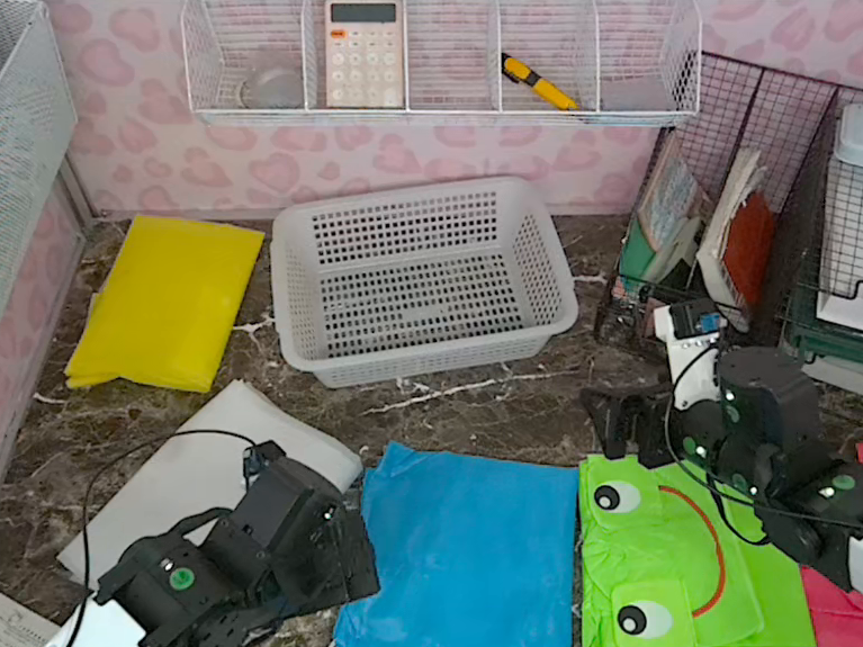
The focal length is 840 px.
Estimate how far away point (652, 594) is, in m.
0.857
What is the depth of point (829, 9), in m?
1.030
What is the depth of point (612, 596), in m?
0.860
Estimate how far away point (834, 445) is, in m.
0.992
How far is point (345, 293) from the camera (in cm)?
113.9
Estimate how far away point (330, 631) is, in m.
0.845
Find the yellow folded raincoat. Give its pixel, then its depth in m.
(167, 313), 1.118 m
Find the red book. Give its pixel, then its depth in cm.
(736, 255), 108.2 cm
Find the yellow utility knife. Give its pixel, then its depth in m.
(514, 69), 0.997 m
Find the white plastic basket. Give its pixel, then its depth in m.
(389, 282), 1.147 m
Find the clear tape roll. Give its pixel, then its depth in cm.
(268, 87), 94.0 cm
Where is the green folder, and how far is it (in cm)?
(639, 257), 112.0 cm
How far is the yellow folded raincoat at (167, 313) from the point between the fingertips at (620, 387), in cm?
61.5
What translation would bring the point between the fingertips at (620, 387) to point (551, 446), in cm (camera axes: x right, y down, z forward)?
-4.8, 8.9, 15.8
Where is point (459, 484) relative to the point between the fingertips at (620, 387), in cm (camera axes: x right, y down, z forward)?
-15.8, 11.7, 8.9
